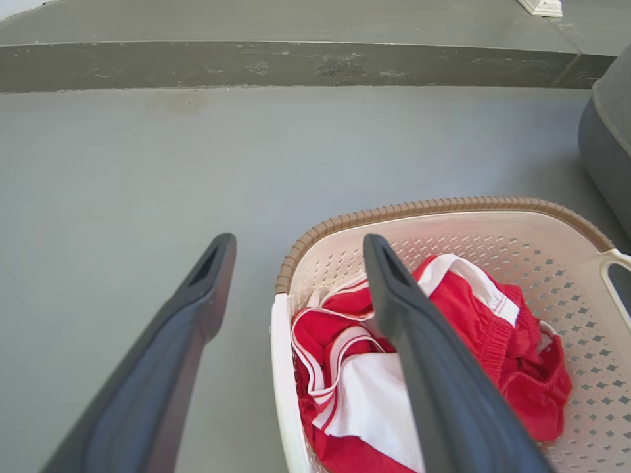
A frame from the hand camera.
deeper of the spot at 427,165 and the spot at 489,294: spot at 427,165
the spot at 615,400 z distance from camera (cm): 26.6
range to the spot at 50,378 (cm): 28.8
